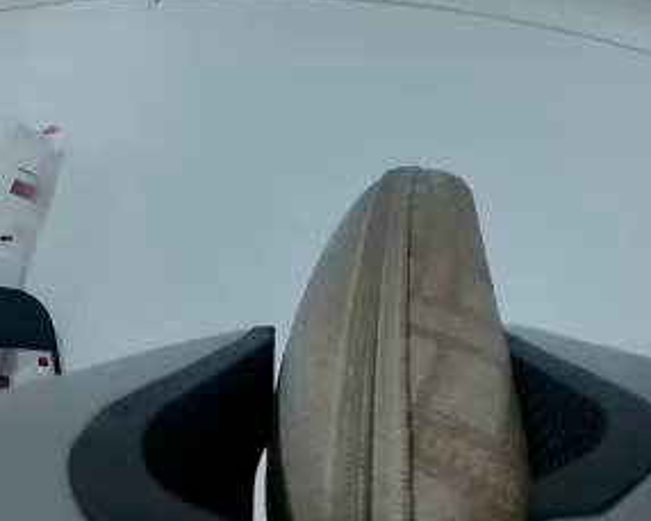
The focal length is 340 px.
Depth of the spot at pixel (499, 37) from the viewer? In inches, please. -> 36.6
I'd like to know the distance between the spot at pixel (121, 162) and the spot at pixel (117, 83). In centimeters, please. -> 38.0
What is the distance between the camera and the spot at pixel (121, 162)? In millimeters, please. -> 1119
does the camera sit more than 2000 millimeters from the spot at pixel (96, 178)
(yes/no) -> no
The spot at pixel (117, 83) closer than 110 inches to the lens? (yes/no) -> yes
